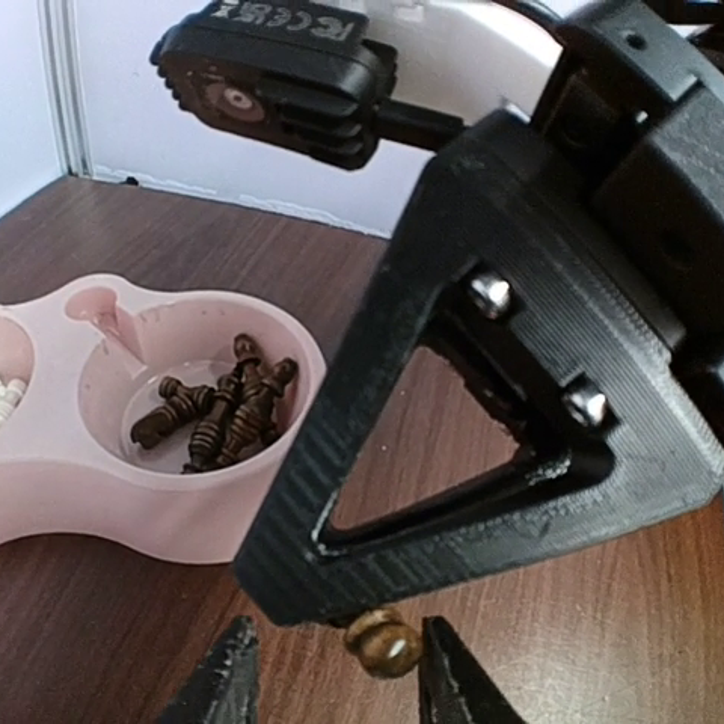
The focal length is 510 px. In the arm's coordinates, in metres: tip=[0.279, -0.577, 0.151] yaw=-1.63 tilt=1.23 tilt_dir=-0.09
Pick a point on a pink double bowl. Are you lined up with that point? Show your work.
Pink double bowl: pixel (91, 346)
Spot straight below the gripper: (340, 639)
Gap right in the image ≈ -0.132 m
Gap up in the image ≈ 0.167 m
Image right, in the arm's axes = (cos(yaw), sin(yaw)) = (cos(-1.63), sin(-1.63)) = (-0.059, -0.998)
Image up, in the arm's axes = (-sin(yaw), cos(yaw)) = (0.998, -0.059)
Move = gap right × image right + gap up × image up = -0.132 × (-0.059, -0.998) + 0.167 × (0.998, -0.059) = (0.174, 0.122) m
Goal = tip + move = (0.279, -0.577) + (0.174, 0.122) = (0.453, -0.455) m
Distance to move = √(0.174² + 0.122²) = 0.213 m
Lined up (within 0.02 m)? 0.213 ≥ 0.02, so no
